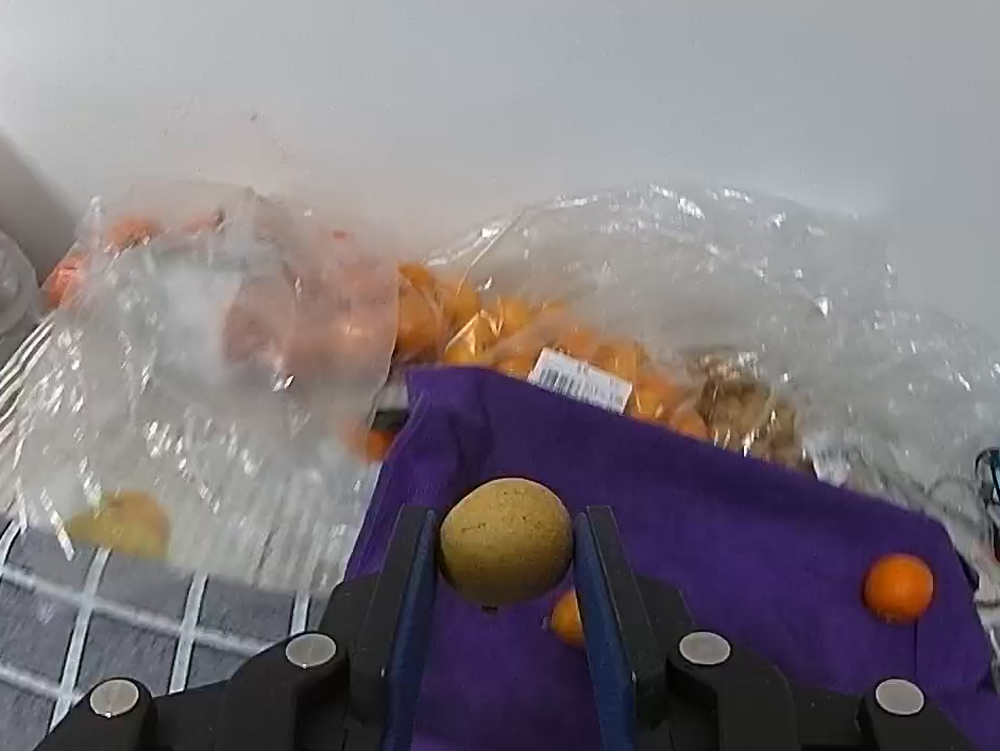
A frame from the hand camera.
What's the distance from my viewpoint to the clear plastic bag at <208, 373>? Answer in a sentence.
Its depth is about 27.8 centimetres.
